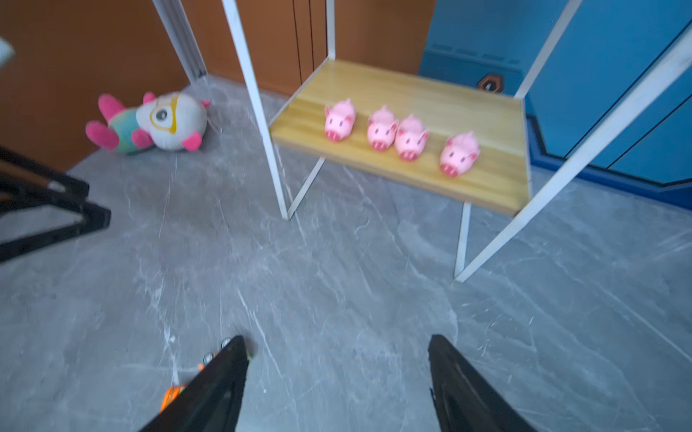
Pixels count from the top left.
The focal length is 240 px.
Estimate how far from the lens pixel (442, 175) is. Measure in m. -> 0.249m.
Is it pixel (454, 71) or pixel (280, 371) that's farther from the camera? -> Pixel (454, 71).
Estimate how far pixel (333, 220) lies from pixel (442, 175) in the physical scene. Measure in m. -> 0.207m.
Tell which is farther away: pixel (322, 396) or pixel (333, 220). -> Pixel (333, 220).
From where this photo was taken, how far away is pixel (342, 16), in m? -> 0.474m.
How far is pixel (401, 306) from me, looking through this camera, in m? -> 0.337m.
